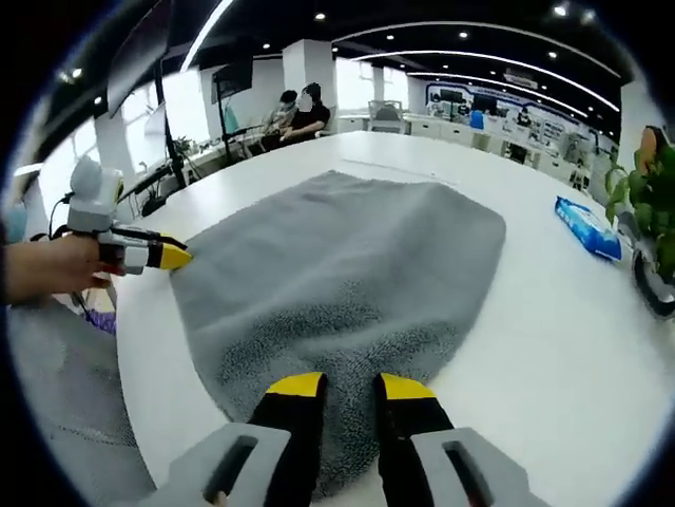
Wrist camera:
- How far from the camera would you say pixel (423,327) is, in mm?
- 127 mm
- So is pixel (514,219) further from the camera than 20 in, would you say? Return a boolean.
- False
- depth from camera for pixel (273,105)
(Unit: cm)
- 307.4 cm
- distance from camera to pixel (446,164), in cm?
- 49.0 cm
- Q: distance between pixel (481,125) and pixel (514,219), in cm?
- 292.3 cm
